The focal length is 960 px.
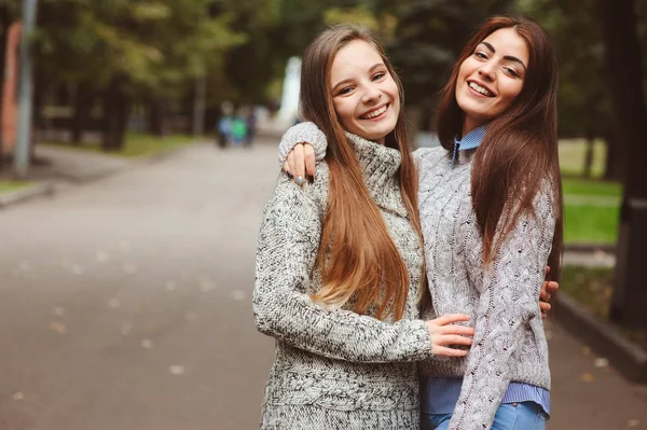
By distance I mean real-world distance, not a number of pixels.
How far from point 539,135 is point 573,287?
8827 mm

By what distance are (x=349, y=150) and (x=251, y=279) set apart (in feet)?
28.0

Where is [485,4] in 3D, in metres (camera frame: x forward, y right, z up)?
(13.16, 2.23, 2.89)

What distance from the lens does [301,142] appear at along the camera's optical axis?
2.54m

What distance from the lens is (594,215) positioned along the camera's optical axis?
1950 cm

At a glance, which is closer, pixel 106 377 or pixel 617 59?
pixel 106 377

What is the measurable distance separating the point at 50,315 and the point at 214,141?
4696 centimetres

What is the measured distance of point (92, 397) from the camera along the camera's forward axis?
245 inches

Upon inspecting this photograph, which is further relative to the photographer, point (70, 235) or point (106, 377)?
point (70, 235)

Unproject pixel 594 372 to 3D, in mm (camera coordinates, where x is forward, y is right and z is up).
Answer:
(7516, 2131, -1237)

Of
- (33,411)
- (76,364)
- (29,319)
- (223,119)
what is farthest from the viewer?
(223,119)

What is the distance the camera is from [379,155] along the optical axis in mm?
2631

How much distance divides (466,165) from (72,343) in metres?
5.55

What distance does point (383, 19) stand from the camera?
4256 centimetres

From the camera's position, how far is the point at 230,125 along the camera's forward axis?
155 feet

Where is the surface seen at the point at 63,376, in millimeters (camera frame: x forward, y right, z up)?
(6676, -1818, -1129)

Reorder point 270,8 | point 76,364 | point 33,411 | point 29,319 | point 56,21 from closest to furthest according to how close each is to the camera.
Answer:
point 33,411, point 76,364, point 29,319, point 56,21, point 270,8

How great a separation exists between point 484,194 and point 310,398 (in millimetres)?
698

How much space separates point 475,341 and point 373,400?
31 centimetres

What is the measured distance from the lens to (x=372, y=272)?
246 cm

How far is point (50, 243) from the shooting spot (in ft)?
42.5

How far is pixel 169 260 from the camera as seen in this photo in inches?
472
